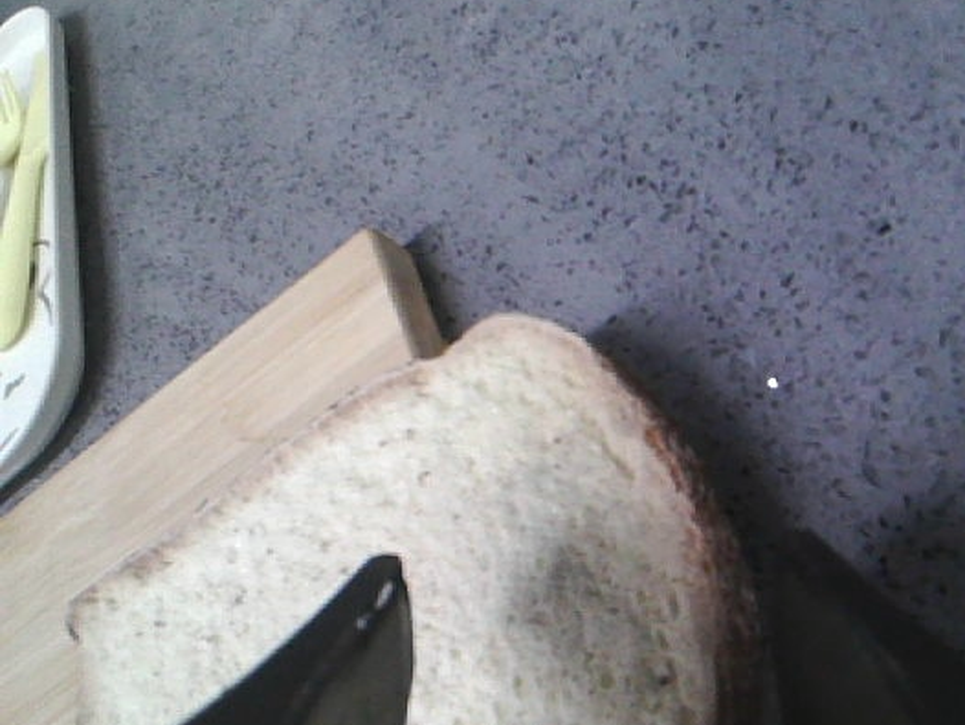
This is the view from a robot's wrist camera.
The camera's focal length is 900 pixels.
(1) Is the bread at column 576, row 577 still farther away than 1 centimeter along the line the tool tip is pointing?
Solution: Yep.
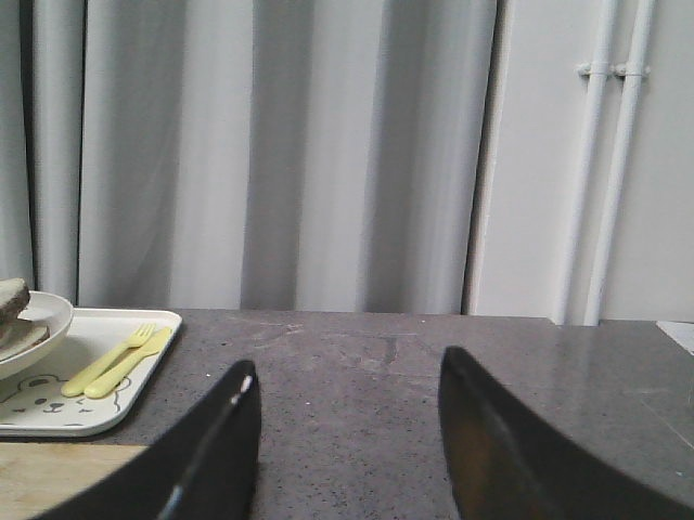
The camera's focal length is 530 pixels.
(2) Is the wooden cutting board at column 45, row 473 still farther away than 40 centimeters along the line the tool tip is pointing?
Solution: Nope.
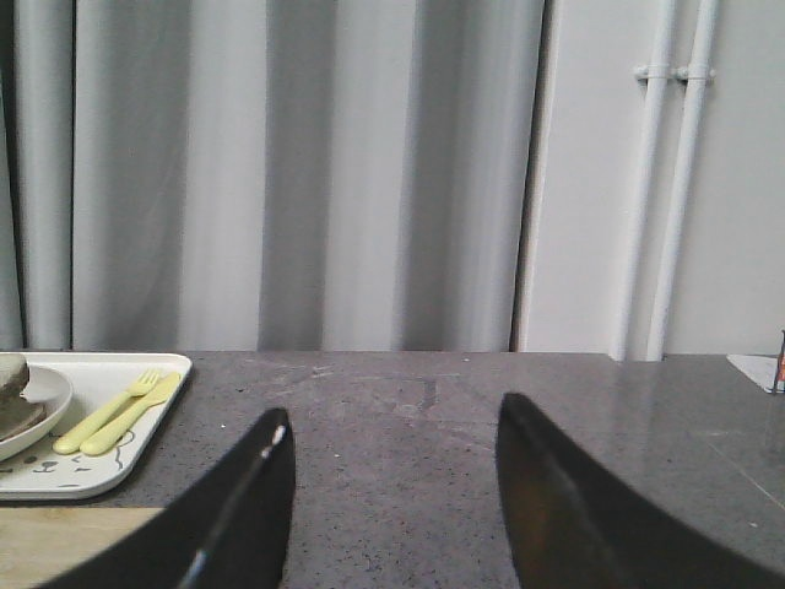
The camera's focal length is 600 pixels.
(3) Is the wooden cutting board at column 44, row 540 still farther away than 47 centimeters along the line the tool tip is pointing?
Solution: Nope.
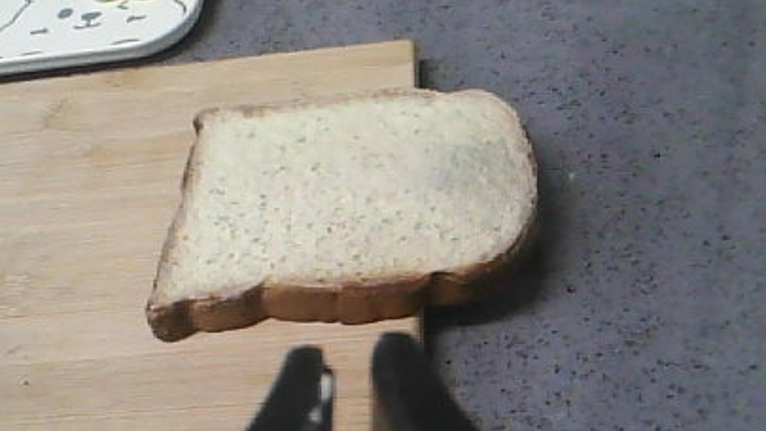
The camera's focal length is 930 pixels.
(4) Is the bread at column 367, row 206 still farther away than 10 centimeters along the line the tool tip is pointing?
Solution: Yep.
